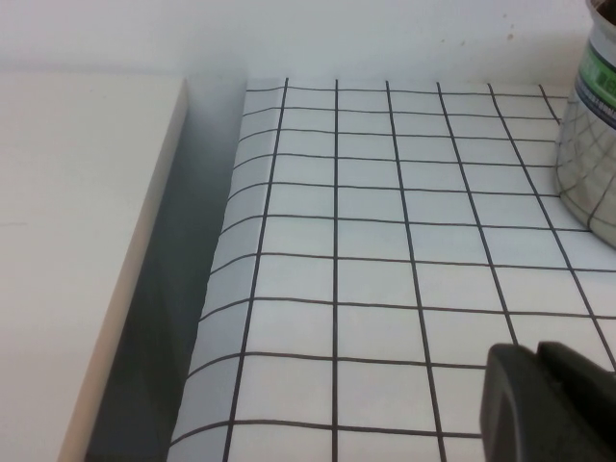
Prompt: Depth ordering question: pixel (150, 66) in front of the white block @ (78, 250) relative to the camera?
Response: No.

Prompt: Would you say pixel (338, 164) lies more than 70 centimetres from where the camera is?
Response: No.

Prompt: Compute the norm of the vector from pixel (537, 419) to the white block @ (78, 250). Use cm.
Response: Around 35.5 centimetres, point to point.

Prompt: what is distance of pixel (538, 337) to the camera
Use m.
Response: The camera is 0.325 metres from pixel (538, 337).

